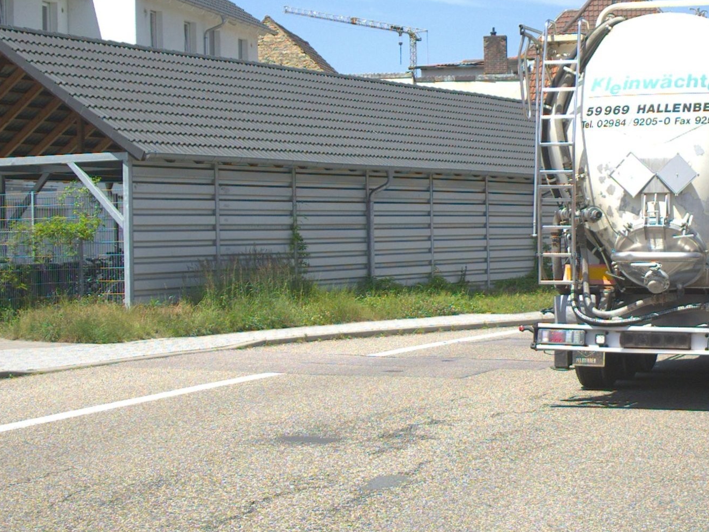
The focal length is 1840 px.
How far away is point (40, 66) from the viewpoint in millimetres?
28982

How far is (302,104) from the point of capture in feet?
115

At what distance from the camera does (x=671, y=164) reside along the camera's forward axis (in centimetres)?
1664

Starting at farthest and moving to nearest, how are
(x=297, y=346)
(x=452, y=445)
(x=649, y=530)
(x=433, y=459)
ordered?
1. (x=297, y=346)
2. (x=452, y=445)
3. (x=433, y=459)
4. (x=649, y=530)

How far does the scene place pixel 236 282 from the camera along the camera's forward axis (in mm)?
29458

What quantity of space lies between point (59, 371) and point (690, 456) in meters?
9.66

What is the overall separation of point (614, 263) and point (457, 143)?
21.4 metres

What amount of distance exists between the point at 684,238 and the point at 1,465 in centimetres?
685

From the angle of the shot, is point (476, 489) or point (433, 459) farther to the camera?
point (433, 459)

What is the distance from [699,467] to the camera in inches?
506

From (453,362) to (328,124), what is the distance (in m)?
11.8

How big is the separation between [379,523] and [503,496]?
4.39 feet

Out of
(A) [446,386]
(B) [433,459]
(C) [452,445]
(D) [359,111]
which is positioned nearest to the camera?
(B) [433,459]

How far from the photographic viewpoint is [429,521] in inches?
409

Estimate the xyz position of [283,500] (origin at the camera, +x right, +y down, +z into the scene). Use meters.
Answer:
(-0.43, 1.43, 11.24)

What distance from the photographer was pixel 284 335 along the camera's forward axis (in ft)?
89.4

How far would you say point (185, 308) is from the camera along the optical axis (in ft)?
92.5

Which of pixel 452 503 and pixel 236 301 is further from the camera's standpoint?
pixel 236 301

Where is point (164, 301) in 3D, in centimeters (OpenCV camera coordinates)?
(-292, 54, 2828)

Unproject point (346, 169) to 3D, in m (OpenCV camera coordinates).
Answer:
(-0.14, -1.75, 33.44)

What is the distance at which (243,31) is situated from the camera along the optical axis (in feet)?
192

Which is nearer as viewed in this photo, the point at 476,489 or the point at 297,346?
the point at 476,489

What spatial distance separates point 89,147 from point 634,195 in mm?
19807
